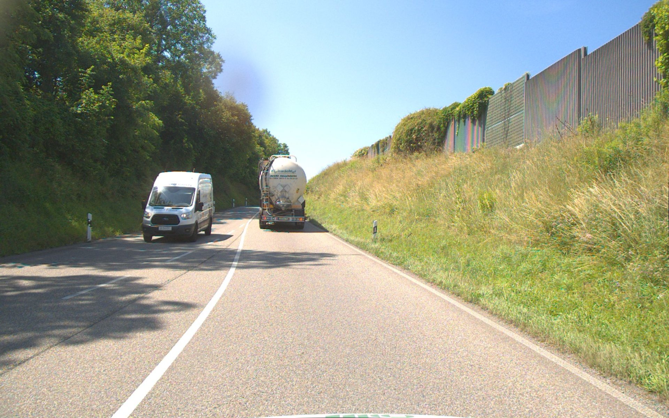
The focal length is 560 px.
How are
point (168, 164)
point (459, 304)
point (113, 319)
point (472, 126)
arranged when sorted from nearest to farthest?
point (113, 319) < point (459, 304) < point (472, 126) < point (168, 164)

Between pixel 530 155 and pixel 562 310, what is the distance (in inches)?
549

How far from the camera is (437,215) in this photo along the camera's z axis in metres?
21.7

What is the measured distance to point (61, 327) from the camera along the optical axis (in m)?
7.24

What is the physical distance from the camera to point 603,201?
9.97 meters

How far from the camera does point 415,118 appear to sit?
41.6m

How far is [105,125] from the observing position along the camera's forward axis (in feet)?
90.8

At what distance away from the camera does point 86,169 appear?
2686 cm

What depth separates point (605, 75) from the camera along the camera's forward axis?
2030 cm

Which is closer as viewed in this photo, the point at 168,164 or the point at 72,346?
the point at 72,346

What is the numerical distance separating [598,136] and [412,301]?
991cm

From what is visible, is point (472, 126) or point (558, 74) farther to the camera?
point (472, 126)

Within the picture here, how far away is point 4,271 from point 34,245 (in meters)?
5.28

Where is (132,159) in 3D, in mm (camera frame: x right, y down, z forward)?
(-12614, -2707, 34277)

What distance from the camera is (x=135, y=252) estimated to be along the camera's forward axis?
59.3ft

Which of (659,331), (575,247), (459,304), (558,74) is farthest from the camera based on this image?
(558,74)

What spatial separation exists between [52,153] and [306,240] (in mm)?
12670

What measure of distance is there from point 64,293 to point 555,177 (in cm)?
1298

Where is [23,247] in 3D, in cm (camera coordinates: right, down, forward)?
(-989, 124, 1756)

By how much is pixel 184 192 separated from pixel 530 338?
19141 millimetres

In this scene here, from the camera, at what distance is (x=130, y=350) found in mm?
6185

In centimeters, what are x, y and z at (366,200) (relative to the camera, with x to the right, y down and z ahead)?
(165, -28, 3463)

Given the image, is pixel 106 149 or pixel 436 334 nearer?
pixel 436 334
